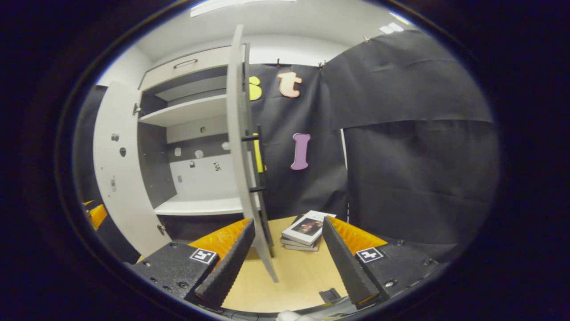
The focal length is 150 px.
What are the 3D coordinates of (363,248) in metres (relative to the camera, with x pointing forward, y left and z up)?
(0.075, -0.057, -0.070)

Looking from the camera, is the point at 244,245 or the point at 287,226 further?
the point at 287,226

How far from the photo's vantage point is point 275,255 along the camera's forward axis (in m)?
0.573

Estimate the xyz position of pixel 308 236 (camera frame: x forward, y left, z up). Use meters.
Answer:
(0.565, -0.107, -0.372)

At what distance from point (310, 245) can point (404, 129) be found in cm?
79.4

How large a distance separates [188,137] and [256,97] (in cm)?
58.8

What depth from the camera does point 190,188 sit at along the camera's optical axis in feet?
2.165

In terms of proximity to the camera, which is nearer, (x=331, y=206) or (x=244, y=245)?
(x=244, y=245)

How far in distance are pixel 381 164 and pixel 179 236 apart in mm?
1193

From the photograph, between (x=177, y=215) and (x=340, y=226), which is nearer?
(x=340, y=226)

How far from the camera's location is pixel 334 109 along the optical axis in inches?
37.48

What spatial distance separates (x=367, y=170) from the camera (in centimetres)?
77.5

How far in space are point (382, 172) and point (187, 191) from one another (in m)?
1.111

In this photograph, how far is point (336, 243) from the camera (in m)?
0.096

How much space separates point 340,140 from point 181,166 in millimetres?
1115

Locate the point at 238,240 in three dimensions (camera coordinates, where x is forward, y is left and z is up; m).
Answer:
(0.097, 0.038, -0.071)

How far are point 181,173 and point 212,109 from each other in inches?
17.05

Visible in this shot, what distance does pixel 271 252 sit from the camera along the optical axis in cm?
59.6

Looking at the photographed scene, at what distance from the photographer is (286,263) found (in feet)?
1.656

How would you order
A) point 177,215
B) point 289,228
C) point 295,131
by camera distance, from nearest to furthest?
point 177,215 < point 289,228 < point 295,131

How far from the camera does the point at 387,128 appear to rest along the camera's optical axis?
607mm

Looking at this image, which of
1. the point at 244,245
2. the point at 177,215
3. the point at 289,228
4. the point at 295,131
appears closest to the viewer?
the point at 244,245

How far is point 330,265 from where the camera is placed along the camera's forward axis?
444 millimetres
